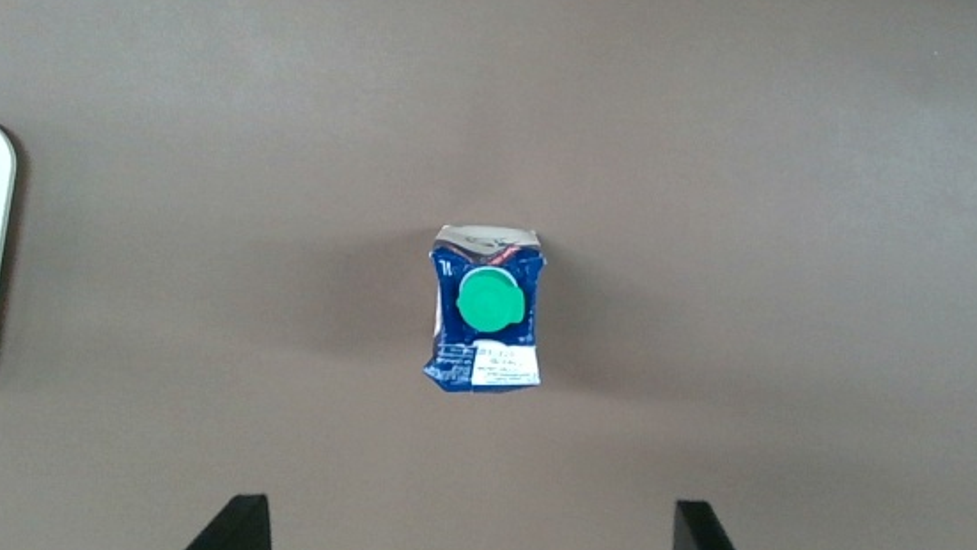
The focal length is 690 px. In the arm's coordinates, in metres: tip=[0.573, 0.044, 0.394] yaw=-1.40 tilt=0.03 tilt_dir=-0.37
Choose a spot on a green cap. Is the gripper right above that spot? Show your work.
Green cap: pixel (490, 300)
Going straight down, the gripper lands at: (494, 347)
Offset right in the image ≈ -0.002 m
Offset up in the image ≈ 0.025 m
Image right, in the arm's axes = (cos(yaw), sin(yaw)) = (cos(-1.40), sin(-1.40)) = (0.170, -0.985)
Image up, in the arm's axes = (-sin(yaw), cos(yaw)) = (0.985, 0.170)
Move = offset right · image right + offset up · image up = -0.002 · (0.170, -0.985) + 0.025 · (0.985, 0.170) = (0.024, 0.006) m
Goal = tip + move = (0.573, 0.044) + (0.024, 0.006) = (0.597, 0.050) m
Length of the move = √(0.024² + 0.006²) = 0.025 m
Lined up (within 0.02 m)? 0.025 ≥ 0.02, so no
